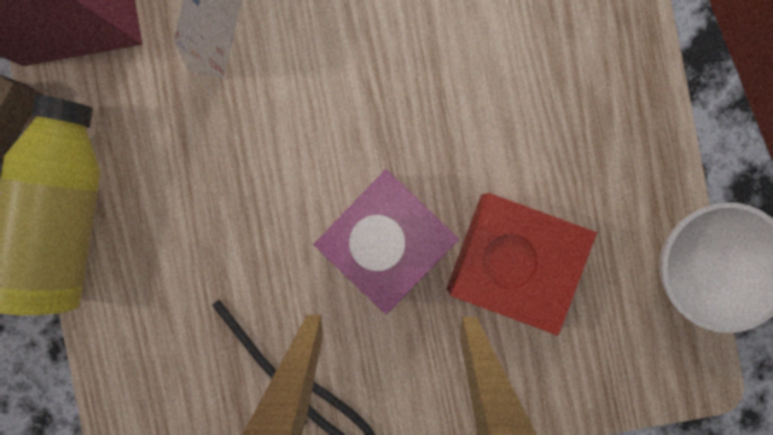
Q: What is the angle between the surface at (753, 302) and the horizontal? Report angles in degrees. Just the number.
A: 60
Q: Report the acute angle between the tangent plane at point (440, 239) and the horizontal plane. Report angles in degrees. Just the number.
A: 0
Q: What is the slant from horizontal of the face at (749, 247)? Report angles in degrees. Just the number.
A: 46
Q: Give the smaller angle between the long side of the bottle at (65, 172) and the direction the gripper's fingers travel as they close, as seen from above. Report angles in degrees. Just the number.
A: 81
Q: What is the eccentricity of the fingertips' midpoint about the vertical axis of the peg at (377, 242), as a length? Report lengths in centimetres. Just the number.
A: 1.3
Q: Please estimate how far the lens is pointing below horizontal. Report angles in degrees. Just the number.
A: 89
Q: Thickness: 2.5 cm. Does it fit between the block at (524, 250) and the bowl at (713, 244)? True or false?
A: true
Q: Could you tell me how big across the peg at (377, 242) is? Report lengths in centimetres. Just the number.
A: 2.9
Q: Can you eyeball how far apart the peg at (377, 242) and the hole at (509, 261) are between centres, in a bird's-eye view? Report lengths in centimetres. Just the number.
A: 8.1
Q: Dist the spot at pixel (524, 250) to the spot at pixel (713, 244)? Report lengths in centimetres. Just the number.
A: 13.0
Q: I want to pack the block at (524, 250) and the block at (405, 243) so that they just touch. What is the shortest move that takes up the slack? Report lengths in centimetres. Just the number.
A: 1.0
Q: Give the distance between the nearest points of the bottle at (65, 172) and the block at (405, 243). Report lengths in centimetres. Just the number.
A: 14.9
